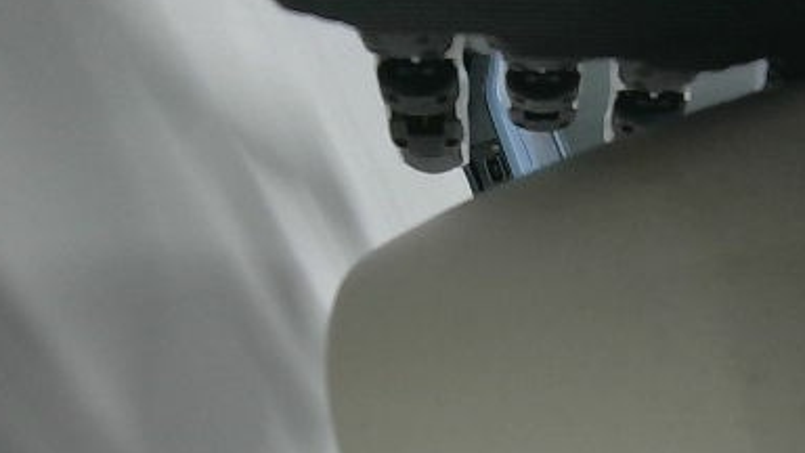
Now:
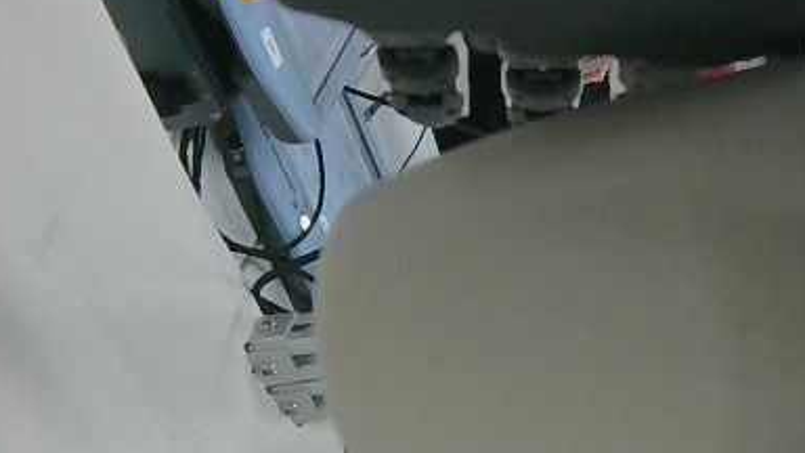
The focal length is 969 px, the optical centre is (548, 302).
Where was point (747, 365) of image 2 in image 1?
moved
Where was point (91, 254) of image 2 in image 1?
out of view
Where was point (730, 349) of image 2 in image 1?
moved
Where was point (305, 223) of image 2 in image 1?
out of view
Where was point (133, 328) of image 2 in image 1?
out of view
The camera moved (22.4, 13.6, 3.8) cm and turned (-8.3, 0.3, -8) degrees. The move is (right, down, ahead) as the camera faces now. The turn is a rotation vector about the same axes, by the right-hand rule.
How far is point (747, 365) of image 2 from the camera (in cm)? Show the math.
Same point in image 1: it moved, so can't triangulate
Estimated depth ≈ 10.4 cm
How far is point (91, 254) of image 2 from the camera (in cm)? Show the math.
Same point in image 1: out of view, so can't triangulate
Estimated depth ≈ 44.7 cm
